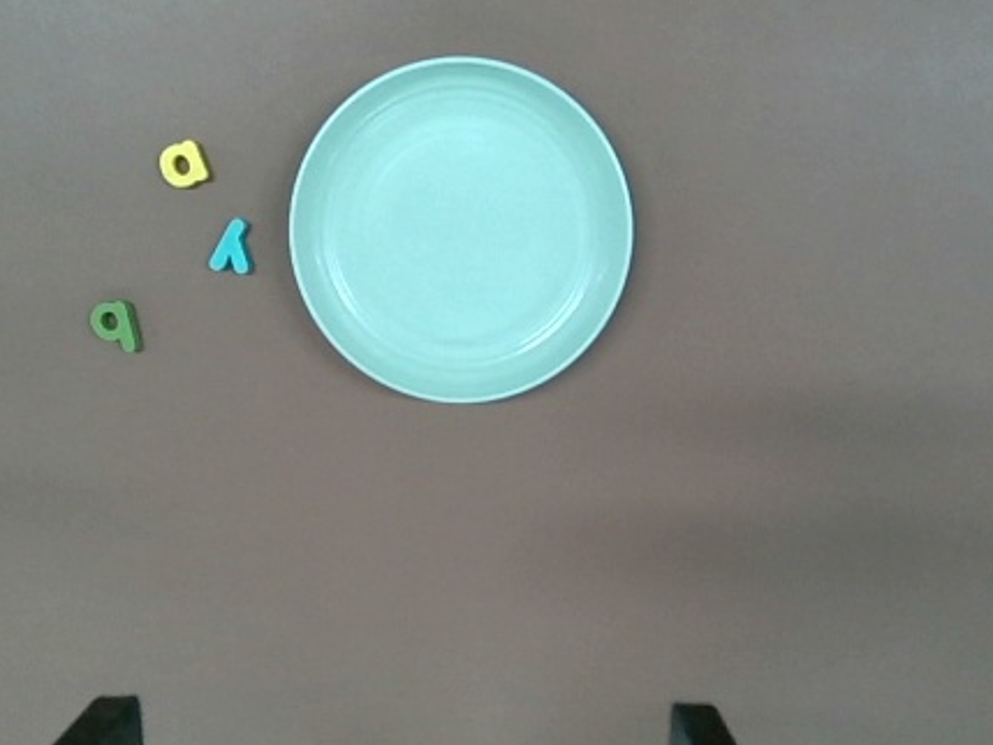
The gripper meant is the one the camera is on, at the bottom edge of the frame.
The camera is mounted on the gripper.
Input: Robot: what's my move to the blue plate at (x=459, y=232) in my own frame, on all axes?
A. right 0.6 centimeters; up 11.4 centimeters; forward 39.2 centimeters
B. right 0.6 centimeters; down 11.4 centimeters; forward 39.2 centimeters
Output: A
